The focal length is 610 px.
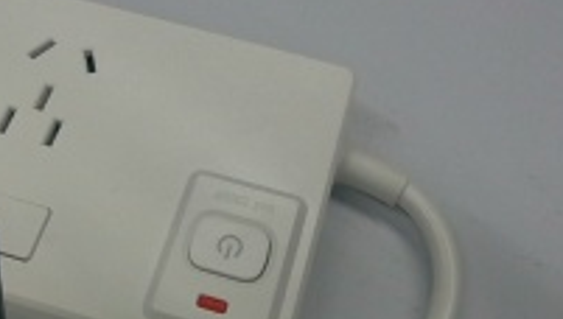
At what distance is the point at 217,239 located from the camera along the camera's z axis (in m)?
0.14

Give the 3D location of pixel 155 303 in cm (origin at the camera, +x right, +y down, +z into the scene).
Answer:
(-2.8, 3.2, 13.0)

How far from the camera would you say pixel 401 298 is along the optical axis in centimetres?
16.2

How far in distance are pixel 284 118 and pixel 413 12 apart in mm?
79

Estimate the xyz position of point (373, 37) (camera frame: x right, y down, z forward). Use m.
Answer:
(0.030, -0.039, 0.205)

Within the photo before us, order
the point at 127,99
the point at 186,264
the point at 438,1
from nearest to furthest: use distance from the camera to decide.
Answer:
the point at 186,264 < the point at 127,99 < the point at 438,1

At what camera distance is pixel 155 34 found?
168mm

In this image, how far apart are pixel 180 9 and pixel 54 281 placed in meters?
0.11

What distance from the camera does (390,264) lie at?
0.17 meters

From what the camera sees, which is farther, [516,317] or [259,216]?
[516,317]

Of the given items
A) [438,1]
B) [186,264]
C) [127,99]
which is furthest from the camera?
[438,1]

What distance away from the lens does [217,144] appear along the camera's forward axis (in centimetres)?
15.3

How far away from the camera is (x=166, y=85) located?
0.524 ft

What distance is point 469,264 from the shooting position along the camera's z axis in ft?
0.55

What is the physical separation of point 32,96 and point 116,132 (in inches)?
0.98

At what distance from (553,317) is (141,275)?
109mm

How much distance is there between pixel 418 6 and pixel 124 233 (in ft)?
0.42

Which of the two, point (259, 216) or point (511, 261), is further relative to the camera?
point (511, 261)

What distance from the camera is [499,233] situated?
0.571ft

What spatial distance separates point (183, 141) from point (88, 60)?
0.04 m

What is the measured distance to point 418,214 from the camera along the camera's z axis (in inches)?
6.53

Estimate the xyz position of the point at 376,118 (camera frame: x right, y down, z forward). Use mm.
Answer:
(29, -12, 189)

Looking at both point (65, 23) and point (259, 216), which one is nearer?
point (259, 216)
